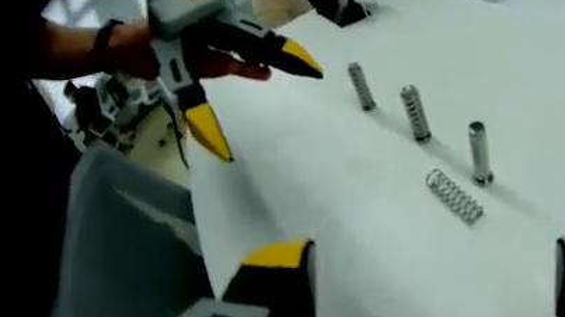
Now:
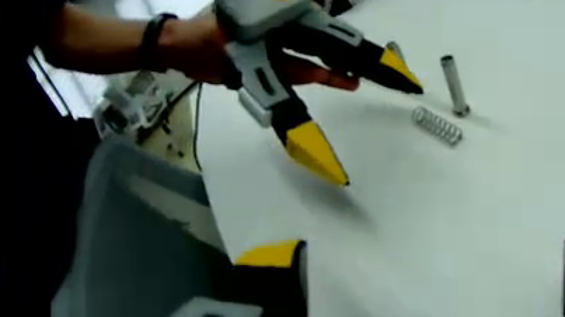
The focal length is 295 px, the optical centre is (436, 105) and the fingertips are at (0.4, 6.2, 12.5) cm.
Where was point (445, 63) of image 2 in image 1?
[474, 130]
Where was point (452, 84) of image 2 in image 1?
[476, 149]
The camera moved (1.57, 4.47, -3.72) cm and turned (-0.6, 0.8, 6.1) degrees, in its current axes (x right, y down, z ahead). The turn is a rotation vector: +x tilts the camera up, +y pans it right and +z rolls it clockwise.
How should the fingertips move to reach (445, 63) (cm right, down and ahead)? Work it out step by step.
Match in image 1: (474, 130)
Lens distortion: small
Without the rotation = (474, 130) rotated by (0.6, -0.8, -6.1) degrees = (472, 123)
Parallax in y = 123 - 63 = 60 px
Pixels from centre = 123 - 105 = 18 px
Depth = (focal length * move down - pixels from centre * move ahead) / parallax = (295 * 4.47 - 18 * (-3.72)) / 60 = (1318.65 - (-66.96)) / 60 = 1385.61 / 60 = 23.1 cm
Right of the camera = (x - centre x) * depth / focal length = (445 - 436) * 23.1 / 295 = 0.7 cm
Down from the camera = (y - centre y) * depth / focal length = (63 - 105) * 23.1 / 295 = -3.3 cm
Offset = (right, down, depth) - fingertips = (0.7, -3.3, 23.1) - (0.4, 6.2, 12.5) = (0.3, -9.5, 10.6) cm
Is that point where the fingertips would close? no
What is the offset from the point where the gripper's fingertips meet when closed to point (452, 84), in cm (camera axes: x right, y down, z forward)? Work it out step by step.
Match in image 1: (476, 149)
Lens distortion: small
Without the rotation = (476, 149) rotated by (0.6, -0.8, -6.1) degrees = (476, 142)
Parallax in y = 142 - 84 = 58 px
Pixels from centre = 142 - 105 = 37 px
Depth = (focal length * move down - pixels from centre * move ahead) / parallax = (295 * 4.47 - 37 * (-3.72)) / 58 = (1318.65 - (-137.64)) / 58 = 1456.29 / 58 = 25.1 cm
Right of the camera = (x - centre x) * depth / focal length = (452 - 436) * 25.1 / 295 = 1.4 cm
Down from the camera = (y - centre y) * depth / focal length = (84 - 105) * 25.1 / 295 = -1.8 cm
Offset = (right, down, depth) - fingertips = (1.4, -1.8, 25.1) - (0.4, 6.2, 12.5) = (1.0, -8.0, 12.6) cm
Is that point where the fingertips would close? no
